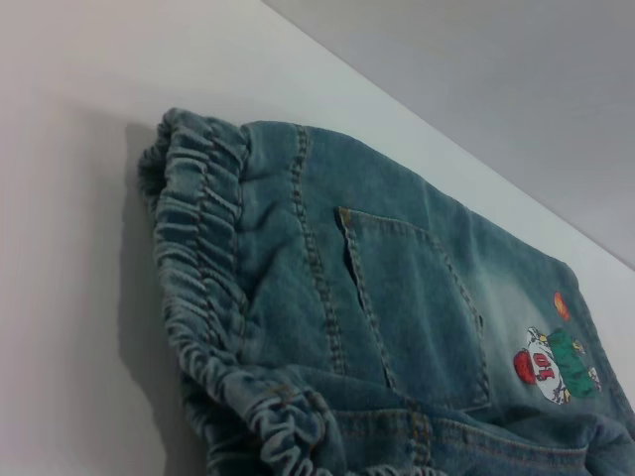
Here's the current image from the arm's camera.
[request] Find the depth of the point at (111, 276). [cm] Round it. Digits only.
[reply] 24
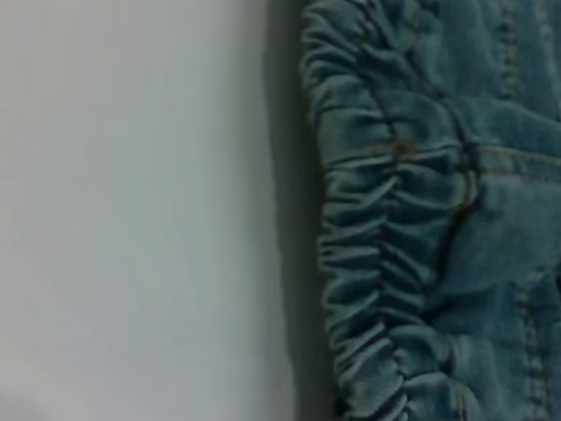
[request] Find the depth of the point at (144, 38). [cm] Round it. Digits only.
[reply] 21
